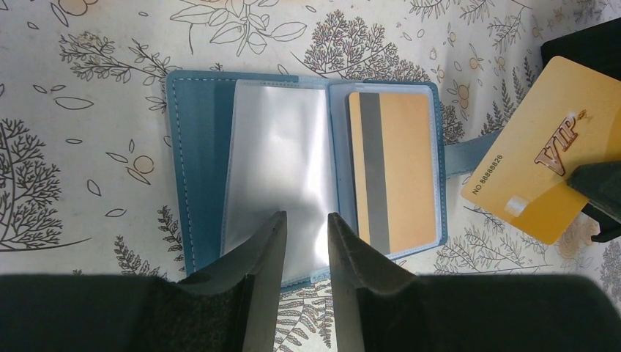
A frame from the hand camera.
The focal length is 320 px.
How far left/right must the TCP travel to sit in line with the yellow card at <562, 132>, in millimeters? right: 129 millimeters
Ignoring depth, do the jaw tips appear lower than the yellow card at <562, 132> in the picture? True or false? true
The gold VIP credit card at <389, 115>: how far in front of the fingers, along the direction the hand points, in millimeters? about 50 millimeters
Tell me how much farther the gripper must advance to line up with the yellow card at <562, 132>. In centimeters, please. about 3.9 centimeters
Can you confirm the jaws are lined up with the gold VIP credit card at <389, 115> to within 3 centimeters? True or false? false
